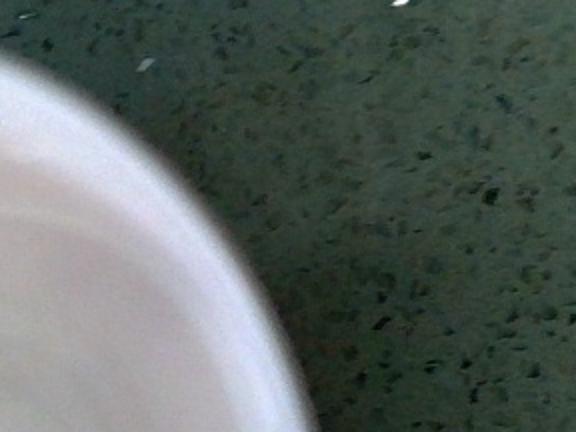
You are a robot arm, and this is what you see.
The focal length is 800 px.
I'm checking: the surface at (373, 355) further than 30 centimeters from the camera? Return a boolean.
false

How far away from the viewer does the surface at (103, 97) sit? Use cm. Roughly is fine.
13

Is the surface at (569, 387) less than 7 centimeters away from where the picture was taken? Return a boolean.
false

